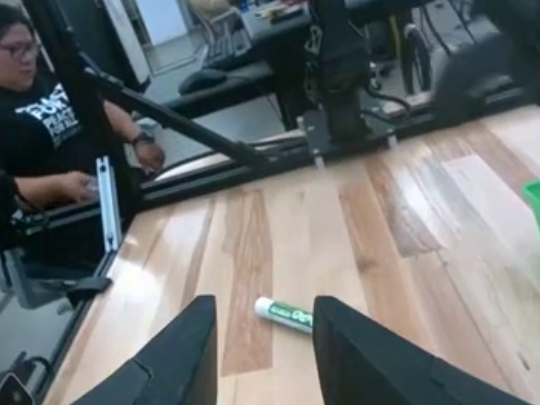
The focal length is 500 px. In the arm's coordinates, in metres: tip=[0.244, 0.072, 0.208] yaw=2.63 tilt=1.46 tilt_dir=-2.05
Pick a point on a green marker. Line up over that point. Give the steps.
Green marker: at (274, 310)
Where the gripper would land: below the picture
Error right in the picture: about -0.021 m
Error up in the picture: about 0.287 m
Picture right, in the arm's axes = (cos(yaw), sin(yaw)) = (cos(2.63), sin(2.63)) = (-0.872, 0.490)
Picture up, in the arm's axes = (-sin(yaw), cos(yaw)) = (-0.490, -0.872)
Move = error right * picture right + error up * picture up = -0.021 * (-0.872, 0.490) + 0.287 * (-0.490, -0.872) = (-0.122, -0.261) m
Target = tip + move = (0.244, 0.072) + (-0.122, -0.261) = (0.122, -0.189) m
Length of the move = sqrt((-0.122)^2 + (-0.261)^2) = 0.288 m
Lined up to begin with (within 0.02 m)? 0.288 >= 0.02, so no
